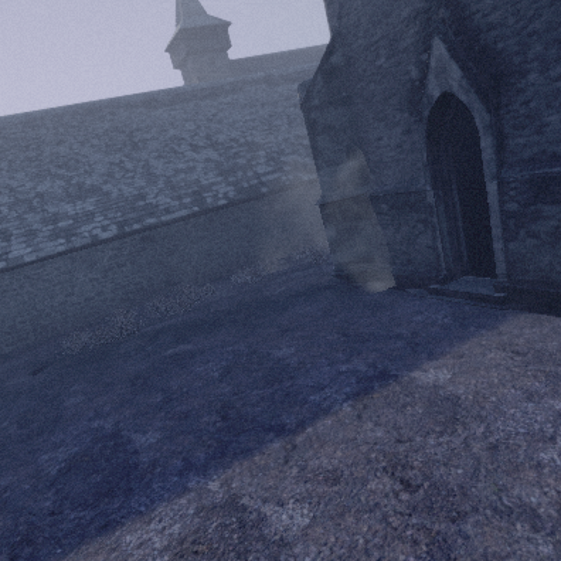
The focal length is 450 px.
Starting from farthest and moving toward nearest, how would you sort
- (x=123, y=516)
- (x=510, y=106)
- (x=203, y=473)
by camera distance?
(x=510, y=106) → (x=203, y=473) → (x=123, y=516)

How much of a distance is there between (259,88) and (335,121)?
15.3 m

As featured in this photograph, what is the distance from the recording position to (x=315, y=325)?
416 inches

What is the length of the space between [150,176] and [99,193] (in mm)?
2259

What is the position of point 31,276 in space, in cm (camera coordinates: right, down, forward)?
(-890, -11, 1584)

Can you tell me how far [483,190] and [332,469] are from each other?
681cm

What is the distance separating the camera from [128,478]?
631 centimetres

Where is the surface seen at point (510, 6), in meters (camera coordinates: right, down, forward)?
(3.74, -4.47, 7.71)

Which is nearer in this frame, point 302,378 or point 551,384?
point 551,384

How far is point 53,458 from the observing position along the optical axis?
24.3ft

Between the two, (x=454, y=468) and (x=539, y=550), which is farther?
(x=454, y=468)

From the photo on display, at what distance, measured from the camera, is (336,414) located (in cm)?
664

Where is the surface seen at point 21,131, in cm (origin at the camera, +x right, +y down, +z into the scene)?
(-1166, -669, 2012)

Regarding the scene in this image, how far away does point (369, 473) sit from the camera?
5242mm

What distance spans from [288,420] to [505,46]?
7215mm

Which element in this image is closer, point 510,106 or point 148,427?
point 148,427

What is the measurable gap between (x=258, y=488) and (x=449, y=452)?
2299mm

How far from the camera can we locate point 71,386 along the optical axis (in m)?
10.6

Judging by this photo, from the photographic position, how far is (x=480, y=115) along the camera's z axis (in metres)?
8.46

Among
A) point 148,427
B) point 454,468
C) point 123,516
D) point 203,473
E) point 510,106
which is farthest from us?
point 510,106

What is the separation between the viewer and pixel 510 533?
407cm

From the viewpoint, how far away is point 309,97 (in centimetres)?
1186

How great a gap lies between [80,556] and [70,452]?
108 inches
